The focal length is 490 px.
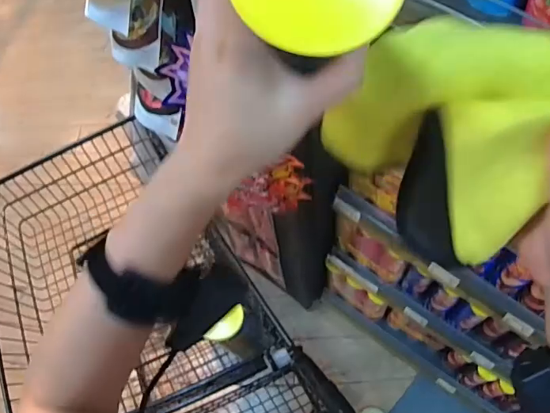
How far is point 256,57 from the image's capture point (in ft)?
0.799

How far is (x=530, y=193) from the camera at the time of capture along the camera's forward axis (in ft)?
0.907

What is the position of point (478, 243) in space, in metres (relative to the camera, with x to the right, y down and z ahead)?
(0.137, 0.029, 0.311)

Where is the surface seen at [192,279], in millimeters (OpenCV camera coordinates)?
(-55, 49, 322)

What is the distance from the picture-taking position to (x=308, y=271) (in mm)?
1196

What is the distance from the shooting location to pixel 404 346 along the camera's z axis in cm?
134.5

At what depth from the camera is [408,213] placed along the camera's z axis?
0.342 m

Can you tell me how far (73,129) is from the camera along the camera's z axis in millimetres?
1906

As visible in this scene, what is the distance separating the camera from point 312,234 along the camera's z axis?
1059mm

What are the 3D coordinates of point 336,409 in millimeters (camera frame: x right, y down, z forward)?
(66, 223, 495)

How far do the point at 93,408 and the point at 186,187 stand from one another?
162 mm

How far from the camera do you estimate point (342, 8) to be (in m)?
0.159

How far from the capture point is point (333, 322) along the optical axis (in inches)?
59.73
